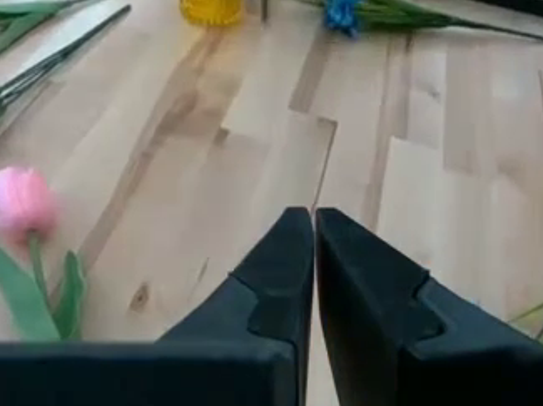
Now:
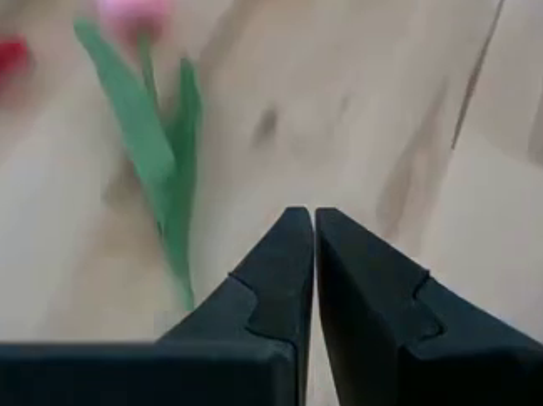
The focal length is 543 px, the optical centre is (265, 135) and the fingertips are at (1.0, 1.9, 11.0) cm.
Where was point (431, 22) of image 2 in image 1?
[269, 197]
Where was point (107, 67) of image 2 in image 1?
[2, 268]
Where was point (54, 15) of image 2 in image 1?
out of view
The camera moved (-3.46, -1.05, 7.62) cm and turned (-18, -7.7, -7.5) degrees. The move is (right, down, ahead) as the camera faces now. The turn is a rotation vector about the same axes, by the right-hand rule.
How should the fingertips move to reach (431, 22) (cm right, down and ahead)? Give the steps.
Same point in image 1: (269, 197)
Lens distortion: small
Without the rotation = (269, 197) rotated by (18, 7.7, 7.5) degrees = (347, 30)
Disparity in x = 347 - 431 = -84 px
Pixels from centre = 347 - 265 = 82 px
Depth = (focal length * move right - pixels from centre * move ahead) / disparity = (543 * (-3.46) - 82 * 7.62) / (-84) = (-1878.78 - 624.84) / (-84) = -2503.62 / (-84) = 29.8 cm
Right of the camera = (x - centre x) * depth / focal length = (431 - 265) * 29.8 / 543 = 9.1 cm
Down from the camera = (y - centre y) * depth / focal length = (22 - 135) * 29.8 / 543 = -6.2 cm
Offset = (right, down, depth) - fingertips = (9.1, -6.2, 29.8) - (1.0, 1.9, 11.0) = (8.1, -8.1, 18.8) cm
Would the fingertips close on that exact spot? no
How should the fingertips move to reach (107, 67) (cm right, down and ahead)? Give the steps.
Same point in image 1: (2, 268)
Lens distortion: small, but there's too little parallax to triangulate reliably
Estimated depth ~ 24.4 cm
Right of the camera = (x - centre x) * depth / focal length = (107 - 265) * 24.4 / 543 = -7.1 cm
Down from the camera = (y - centre y) * depth / focal length = (67 - 135) * 24.4 / 543 = -3.1 cm
Offset = (right, down, depth) - fingertips = (-7.1, -3.1, 24.4) - (1.0, 1.9, 11.0) = (-8.1, -5.0, 13.4) cm
Would the fingertips close on that exact spot? no
